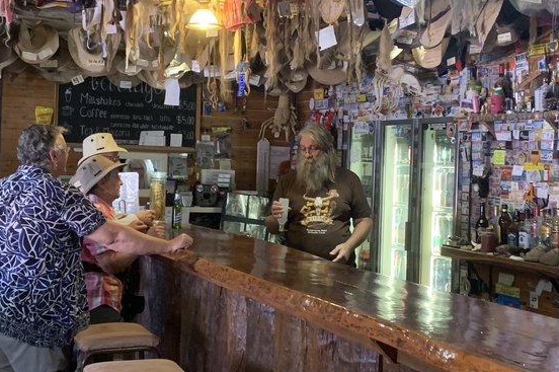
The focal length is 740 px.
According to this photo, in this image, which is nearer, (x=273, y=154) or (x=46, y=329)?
(x=46, y=329)

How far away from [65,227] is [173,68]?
4.55 metres

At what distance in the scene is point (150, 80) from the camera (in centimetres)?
784

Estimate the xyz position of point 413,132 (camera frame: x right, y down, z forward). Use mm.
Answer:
(1213, -485, 6678)

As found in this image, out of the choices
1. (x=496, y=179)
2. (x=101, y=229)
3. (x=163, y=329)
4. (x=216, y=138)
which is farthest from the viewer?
(x=216, y=138)

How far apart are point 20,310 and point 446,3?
2.75m

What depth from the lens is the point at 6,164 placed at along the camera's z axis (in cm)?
793

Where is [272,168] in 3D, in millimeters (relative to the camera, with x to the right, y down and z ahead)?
(-80, -211, 9062)

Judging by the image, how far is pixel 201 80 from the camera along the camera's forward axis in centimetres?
851

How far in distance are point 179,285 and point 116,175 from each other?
2.25 ft

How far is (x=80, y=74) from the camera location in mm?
7965

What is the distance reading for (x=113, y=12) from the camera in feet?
15.9

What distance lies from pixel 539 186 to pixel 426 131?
4.86 ft

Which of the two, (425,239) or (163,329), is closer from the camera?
(163,329)

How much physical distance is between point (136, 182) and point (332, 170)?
134cm

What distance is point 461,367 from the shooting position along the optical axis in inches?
62.1

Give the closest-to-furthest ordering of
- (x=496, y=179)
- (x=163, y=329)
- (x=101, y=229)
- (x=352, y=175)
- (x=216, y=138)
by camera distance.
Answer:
(x=101, y=229) → (x=163, y=329) → (x=352, y=175) → (x=496, y=179) → (x=216, y=138)

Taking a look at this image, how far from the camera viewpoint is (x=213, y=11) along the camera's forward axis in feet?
17.2

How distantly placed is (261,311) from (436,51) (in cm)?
260

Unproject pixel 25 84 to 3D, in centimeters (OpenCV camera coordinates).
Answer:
(-274, -110, 803)

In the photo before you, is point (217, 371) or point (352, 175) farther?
point (352, 175)

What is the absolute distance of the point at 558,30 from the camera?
5.03 m

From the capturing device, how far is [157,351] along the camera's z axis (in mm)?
3173
